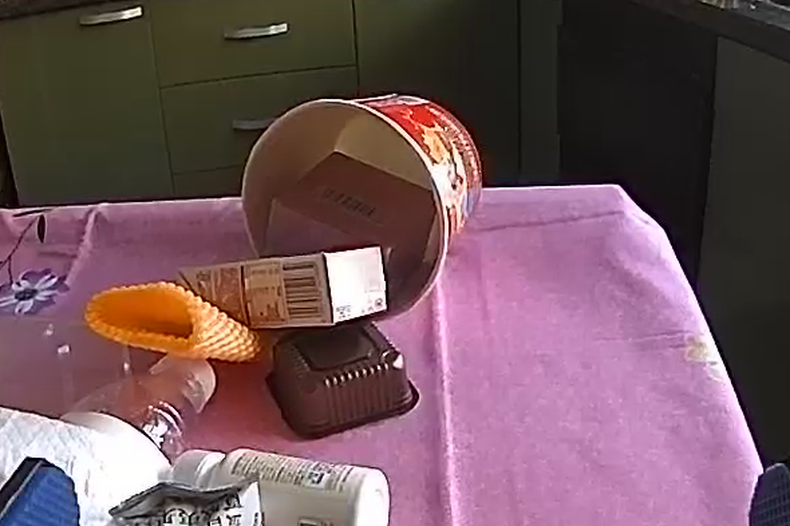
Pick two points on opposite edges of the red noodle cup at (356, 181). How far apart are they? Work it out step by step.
Real size ≈ 13.5 cm
Opposite edges: (261, 135), (460, 232)
Apparent size = sqrt((460 - 261)^2 + (232 - 135)^2) = 221 px
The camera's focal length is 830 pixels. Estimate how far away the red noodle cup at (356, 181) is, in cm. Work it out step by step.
Distance = focal length * real size / apparent size = 830 * 13.5 / 221 = 50.7 cm
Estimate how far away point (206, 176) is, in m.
1.96
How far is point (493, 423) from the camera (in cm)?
41.0
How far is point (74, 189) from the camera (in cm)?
190.5
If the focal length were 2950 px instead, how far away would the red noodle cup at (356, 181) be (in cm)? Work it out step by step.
Distance = focal length * real size / apparent size = 2950 * 13.5 / 221 = 180.2 cm
